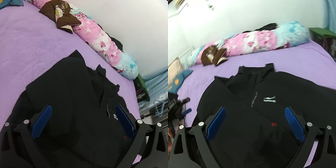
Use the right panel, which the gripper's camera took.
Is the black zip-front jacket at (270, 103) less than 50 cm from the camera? yes
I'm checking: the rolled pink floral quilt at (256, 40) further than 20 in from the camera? yes
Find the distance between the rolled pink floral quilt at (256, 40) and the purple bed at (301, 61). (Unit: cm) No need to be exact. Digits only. 50
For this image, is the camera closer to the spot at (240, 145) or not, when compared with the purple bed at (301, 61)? yes
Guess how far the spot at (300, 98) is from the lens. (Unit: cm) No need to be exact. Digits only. 28
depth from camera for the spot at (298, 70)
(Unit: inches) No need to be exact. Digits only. 16
